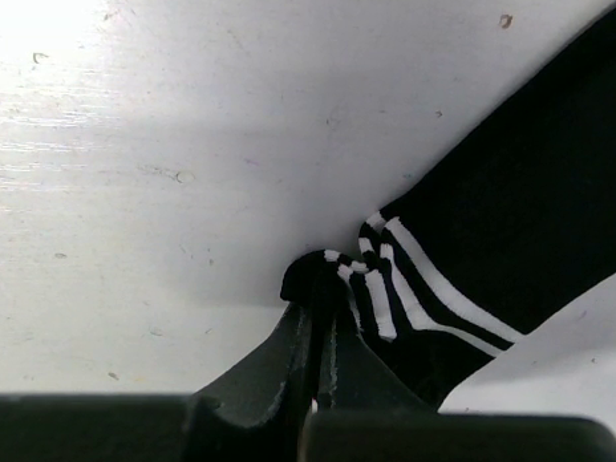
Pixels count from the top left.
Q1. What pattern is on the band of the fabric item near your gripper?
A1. White stripes

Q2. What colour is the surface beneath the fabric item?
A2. White or pale grey

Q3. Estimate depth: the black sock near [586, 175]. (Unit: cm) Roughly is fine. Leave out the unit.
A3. 13

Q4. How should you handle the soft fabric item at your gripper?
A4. Pinch a fold of the fabric firmly and lift it slowly so it doesn't slip out.

